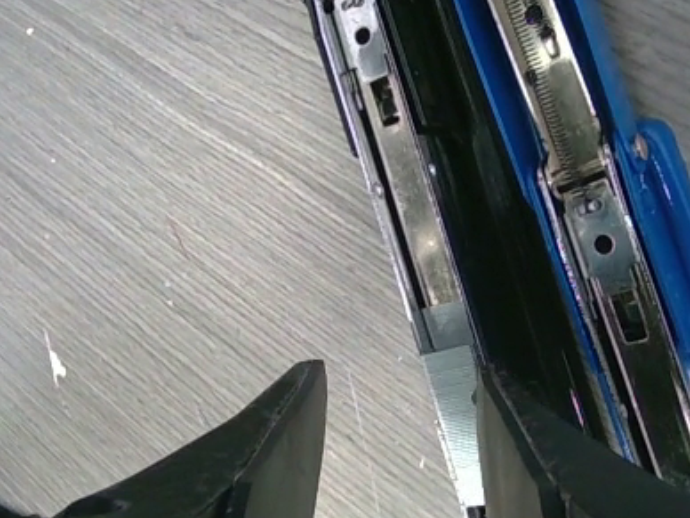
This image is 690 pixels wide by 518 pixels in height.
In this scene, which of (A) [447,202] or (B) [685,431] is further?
(A) [447,202]

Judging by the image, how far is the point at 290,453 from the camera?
105 mm

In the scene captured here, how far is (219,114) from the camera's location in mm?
222

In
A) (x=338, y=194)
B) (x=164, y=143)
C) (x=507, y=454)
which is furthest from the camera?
(x=164, y=143)

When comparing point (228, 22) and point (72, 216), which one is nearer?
point (228, 22)

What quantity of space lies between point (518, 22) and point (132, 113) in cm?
14.5

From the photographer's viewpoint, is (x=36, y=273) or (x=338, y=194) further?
(x=36, y=273)

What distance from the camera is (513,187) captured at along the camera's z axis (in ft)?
0.512

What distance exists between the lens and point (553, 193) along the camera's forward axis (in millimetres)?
142

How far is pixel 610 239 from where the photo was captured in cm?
13.6

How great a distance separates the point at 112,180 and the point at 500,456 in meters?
0.189

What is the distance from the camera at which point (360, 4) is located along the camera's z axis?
0.520ft

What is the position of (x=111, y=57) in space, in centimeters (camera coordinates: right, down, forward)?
(-7.7, -6.7, 24.3)

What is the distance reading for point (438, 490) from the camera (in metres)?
0.200

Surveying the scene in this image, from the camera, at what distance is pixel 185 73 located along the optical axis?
226 mm

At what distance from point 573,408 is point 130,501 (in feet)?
0.344

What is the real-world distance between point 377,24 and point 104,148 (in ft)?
0.437

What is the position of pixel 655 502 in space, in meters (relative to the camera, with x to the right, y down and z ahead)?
(0.033, 0.026, 0.070)

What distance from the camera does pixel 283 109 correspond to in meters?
0.208

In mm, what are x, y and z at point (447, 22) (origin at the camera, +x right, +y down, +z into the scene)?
(23, -53, 158)

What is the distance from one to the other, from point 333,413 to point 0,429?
18.8cm

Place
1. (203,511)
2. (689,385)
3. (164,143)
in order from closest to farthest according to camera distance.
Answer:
(203,511)
(689,385)
(164,143)

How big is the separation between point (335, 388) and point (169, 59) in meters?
0.116
